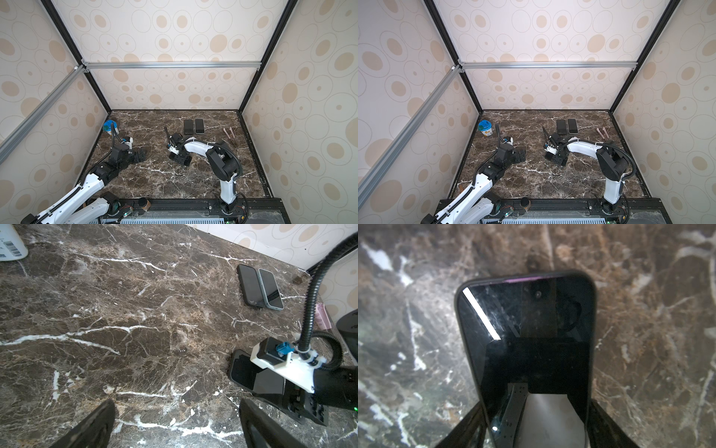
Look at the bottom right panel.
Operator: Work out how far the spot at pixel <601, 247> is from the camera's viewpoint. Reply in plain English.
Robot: In this image, the depth of the spot at pixel <601, 247> is roughly 7.2 centimeters.
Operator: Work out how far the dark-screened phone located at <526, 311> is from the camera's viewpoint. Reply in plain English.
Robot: In this image, the depth of the dark-screened phone located at <526, 311> is roughly 7.9 centimeters.
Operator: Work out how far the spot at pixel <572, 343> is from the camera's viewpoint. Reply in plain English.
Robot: In this image, the depth of the spot at pixel <572, 343> is roughly 8.7 centimeters.
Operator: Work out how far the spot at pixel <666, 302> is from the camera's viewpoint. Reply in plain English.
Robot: In this image, the depth of the spot at pixel <666, 302> is roughly 8.5 centimeters.
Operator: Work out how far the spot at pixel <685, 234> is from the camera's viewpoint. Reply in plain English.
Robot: In this image, the depth of the spot at pixel <685, 234> is roughly 7.4 centimeters.
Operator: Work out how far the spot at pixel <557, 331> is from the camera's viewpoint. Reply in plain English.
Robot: In this image, the depth of the spot at pixel <557, 331> is roughly 8.4 centimeters.
